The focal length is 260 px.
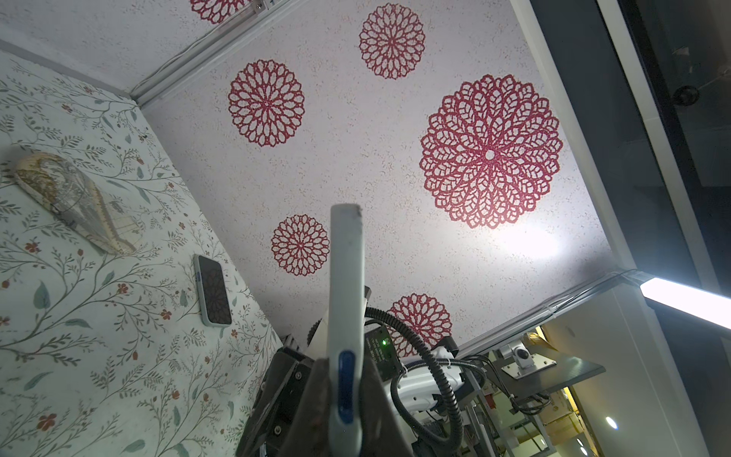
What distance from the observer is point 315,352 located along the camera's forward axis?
24.1cm

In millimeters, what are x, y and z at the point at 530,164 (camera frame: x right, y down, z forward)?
(499, -159, 699)

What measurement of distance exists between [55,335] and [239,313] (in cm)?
32.4

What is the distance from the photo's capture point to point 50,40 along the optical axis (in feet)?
1.470

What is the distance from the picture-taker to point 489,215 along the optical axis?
0.723m

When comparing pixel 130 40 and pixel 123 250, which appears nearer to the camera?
pixel 123 250

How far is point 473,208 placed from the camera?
720 millimetres

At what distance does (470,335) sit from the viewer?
0.780 m

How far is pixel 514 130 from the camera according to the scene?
68.4 cm

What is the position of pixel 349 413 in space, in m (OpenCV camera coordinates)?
(0.001, 0.051, 0.074)

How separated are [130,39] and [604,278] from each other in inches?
50.98

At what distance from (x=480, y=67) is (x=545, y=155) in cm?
28.4

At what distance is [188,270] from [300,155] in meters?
0.376

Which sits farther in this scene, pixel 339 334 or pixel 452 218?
pixel 452 218

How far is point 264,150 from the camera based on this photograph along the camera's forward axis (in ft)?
2.297

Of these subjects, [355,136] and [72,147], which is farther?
[355,136]

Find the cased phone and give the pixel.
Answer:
(347,296)

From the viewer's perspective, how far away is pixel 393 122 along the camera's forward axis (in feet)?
2.245
